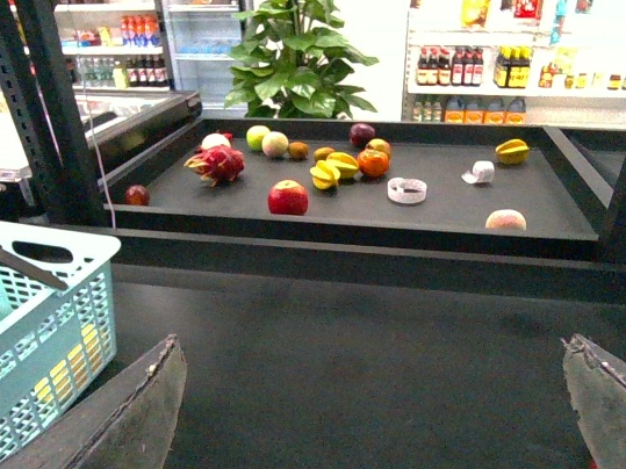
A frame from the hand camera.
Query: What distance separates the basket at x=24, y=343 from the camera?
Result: 0.494 metres
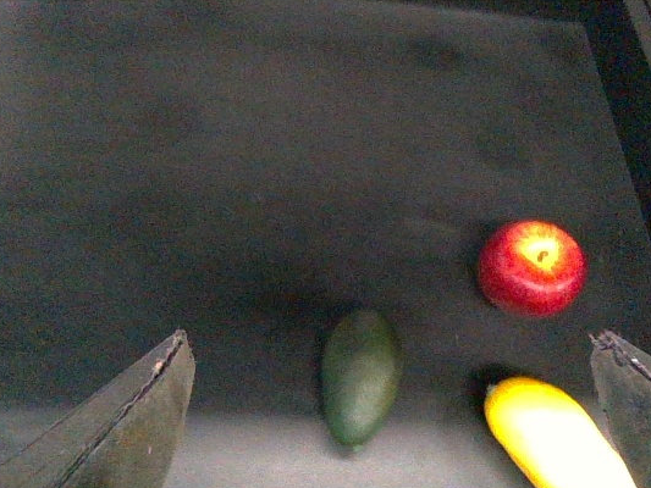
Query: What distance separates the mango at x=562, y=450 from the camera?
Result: 0.313 metres
